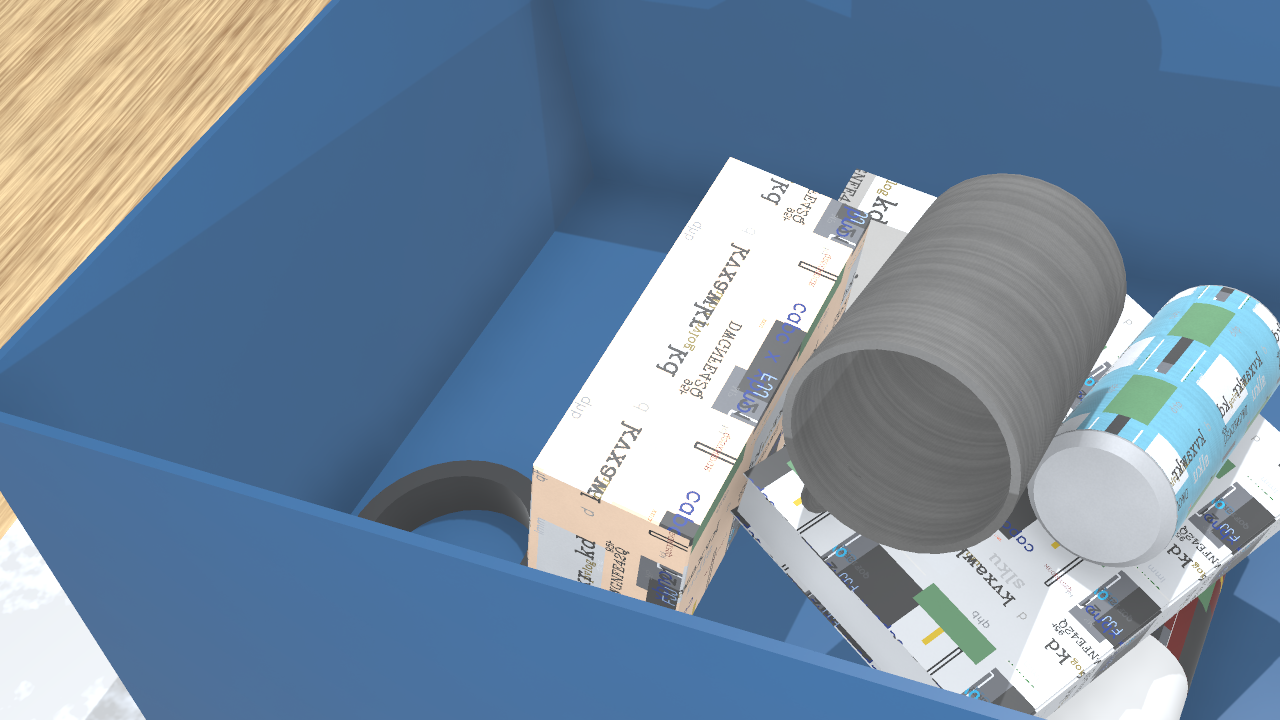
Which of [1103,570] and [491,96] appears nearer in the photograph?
[1103,570]

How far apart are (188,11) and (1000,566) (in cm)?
200.7

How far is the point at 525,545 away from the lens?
31.71 inches

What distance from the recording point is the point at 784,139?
35.53 inches

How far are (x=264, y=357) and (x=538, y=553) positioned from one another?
179 mm

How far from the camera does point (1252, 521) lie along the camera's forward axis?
0.647m

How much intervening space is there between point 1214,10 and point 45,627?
1.924ft

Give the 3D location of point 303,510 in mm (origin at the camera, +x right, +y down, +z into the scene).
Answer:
(-103, 46, 543)

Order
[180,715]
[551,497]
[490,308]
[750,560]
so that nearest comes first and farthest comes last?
[551,497]
[180,715]
[750,560]
[490,308]

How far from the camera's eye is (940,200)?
61.1cm

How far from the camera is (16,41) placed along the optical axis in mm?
2426

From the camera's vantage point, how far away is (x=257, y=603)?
60.5 cm

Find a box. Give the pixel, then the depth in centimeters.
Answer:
[693, 391], 62.4 centimeters

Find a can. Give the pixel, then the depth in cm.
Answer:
(1158, 427), 60.2 cm

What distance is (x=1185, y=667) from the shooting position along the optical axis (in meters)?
0.652

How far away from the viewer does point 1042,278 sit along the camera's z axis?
561 millimetres

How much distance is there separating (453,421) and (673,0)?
0.763 feet

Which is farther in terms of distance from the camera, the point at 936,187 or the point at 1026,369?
the point at 936,187

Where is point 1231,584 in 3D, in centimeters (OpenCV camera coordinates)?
(24.2, 9.2, 72.8)
